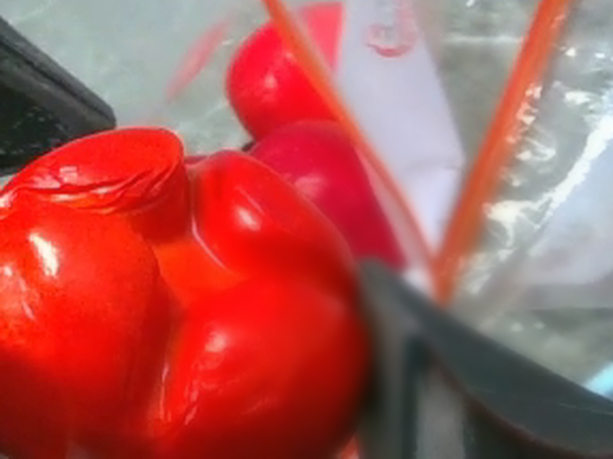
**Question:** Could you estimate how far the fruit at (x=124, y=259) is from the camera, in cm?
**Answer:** 11.6

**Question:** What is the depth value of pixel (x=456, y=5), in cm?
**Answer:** 40.6

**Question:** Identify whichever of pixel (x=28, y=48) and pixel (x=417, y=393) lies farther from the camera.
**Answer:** pixel (x=28, y=48)

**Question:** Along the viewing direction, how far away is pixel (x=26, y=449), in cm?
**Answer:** 11.2

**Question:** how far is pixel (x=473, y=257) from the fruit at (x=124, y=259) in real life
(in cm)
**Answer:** 27.3

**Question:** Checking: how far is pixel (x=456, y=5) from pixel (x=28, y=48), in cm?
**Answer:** 25.1

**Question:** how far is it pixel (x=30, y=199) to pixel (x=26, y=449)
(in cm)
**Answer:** 3.5

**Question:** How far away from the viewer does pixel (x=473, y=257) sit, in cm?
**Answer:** 37.1

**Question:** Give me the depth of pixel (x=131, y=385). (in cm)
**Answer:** 11.0

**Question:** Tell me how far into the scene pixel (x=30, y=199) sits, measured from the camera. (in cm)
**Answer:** 12.0

